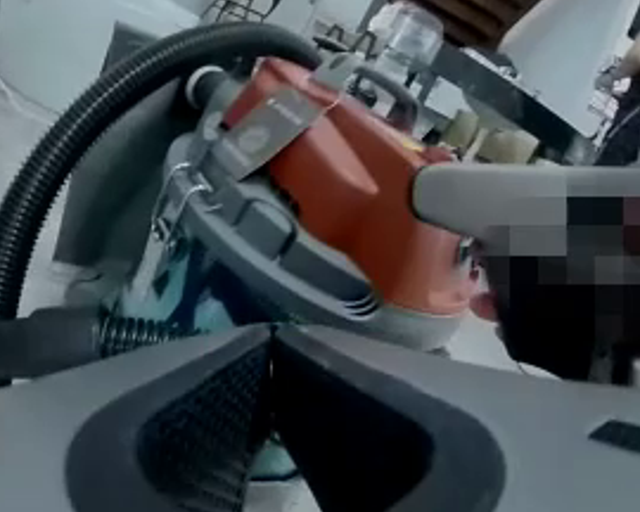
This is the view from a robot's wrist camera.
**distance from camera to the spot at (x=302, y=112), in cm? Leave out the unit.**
24.4

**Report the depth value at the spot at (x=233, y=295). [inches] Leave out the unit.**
9.4

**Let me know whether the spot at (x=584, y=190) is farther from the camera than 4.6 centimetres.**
yes

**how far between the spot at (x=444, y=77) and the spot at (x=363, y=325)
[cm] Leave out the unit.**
155.2

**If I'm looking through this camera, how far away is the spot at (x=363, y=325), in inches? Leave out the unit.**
9.2

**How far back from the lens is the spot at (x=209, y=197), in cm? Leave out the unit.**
23.5

